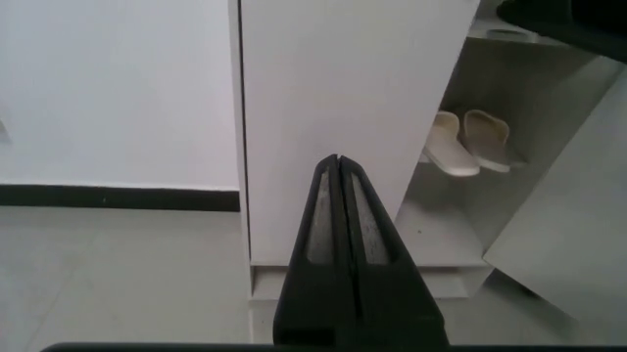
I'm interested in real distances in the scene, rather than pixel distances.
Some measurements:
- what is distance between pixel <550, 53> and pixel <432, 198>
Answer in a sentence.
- They're about 35.3 centimeters apart.
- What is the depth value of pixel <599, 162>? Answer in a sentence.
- It's roughly 43.9 centimeters from the lens.
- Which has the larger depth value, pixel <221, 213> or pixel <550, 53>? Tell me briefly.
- pixel <221, 213>
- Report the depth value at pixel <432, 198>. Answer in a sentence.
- It's roughly 74.5 centimeters from the lens.
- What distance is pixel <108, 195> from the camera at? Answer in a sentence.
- Pixel <108, 195> sits about 76.7 centimeters away.
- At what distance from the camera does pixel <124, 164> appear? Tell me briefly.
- Roughly 72.9 centimeters.
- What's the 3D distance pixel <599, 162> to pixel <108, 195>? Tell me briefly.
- Roughly 93.9 centimeters in a straight line.
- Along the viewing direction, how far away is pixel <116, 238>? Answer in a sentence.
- Pixel <116, 238> sits about 74.1 centimeters away.
